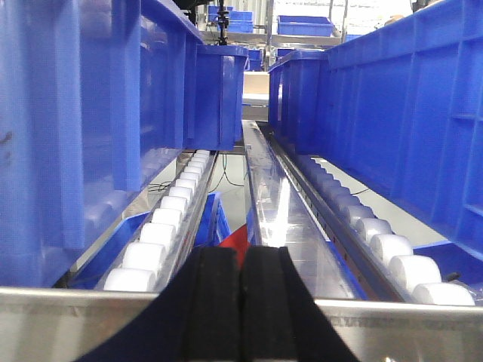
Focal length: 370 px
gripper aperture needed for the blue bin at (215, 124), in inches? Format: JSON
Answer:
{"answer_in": 3.1}
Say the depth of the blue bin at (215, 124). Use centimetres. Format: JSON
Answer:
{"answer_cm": 65.4}
